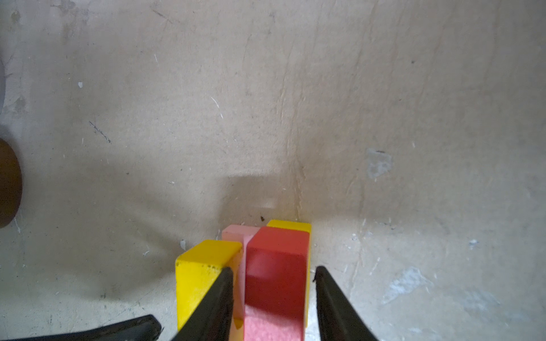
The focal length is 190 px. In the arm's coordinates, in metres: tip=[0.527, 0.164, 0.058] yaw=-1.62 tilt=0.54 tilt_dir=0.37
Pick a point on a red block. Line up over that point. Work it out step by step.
Red block: pixel (277, 249)
Going straight down, the gripper lands at: (270, 279)
Error right in the picture ≈ 0.003 m
Error up in the picture ≈ 0.014 m
Picture right, in the arm's axes = (cos(yaw), sin(yaw)) = (cos(-1.62), sin(-1.62)) = (-0.049, -0.999)
Picture up, in the arm's axes = (-sin(yaw), cos(yaw)) = (0.999, -0.049)
Move = error right * picture right + error up * picture up = 0.003 * (-0.049, -0.999) + 0.014 * (0.999, -0.049) = (0.014, -0.004) m
Target = tip + move = (0.527, 0.164) + (0.014, -0.004) = (0.541, 0.160) m
Length of the move = sqrt(0.014^2 + (-0.004)^2) = 0.015 m
Lined up already (within 0.02 m)? 0.015 < 0.02, so yes
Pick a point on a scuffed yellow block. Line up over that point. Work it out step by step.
Scuffed yellow block: pixel (200, 264)
Going straight down, the gripper lands at: (270, 279)
Error right in the picture ≈ -0.035 m
Error up in the picture ≈ 0.005 m
Picture right, in the arm's axes = (cos(yaw), sin(yaw)) = (cos(-1.62), sin(-1.62)) = (-0.049, -0.999)
Picture up, in the arm's axes = (-sin(yaw), cos(yaw)) = (0.999, -0.049)
Move = error right * picture right + error up * picture up = -0.035 * (-0.049, -0.999) + 0.005 * (0.999, -0.049) = (0.007, 0.035) m
Target = tip + move = (0.527, 0.164) + (0.007, 0.035) = (0.534, 0.199) m
Length of the move = sqrt(0.007^2 + 0.035^2) = 0.036 m
Lined up already (within 0.02 m)? 0.036 >= 0.02, so no
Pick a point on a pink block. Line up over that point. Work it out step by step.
Pink block: pixel (239, 233)
Going straight down, the gripper lands at: (270, 279)
Error right in the picture ≈ -0.027 m
Error up in the picture ≈ 0.012 m
Picture right, in the arm's axes = (cos(yaw), sin(yaw)) = (cos(-1.62), sin(-1.62)) = (-0.049, -0.999)
Picture up, in the arm's axes = (-sin(yaw), cos(yaw)) = (0.999, -0.049)
Move = error right * picture right + error up * picture up = -0.027 * (-0.049, -0.999) + 0.012 * (0.999, -0.049) = (0.013, 0.026) m
Target = tip + move = (0.527, 0.164) + (0.013, 0.026) = (0.540, 0.190) m
Length of the move = sqrt(0.013^2 + 0.026^2) = 0.029 m
Lined up already (within 0.02 m)? 0.029 >= 0.02, so no
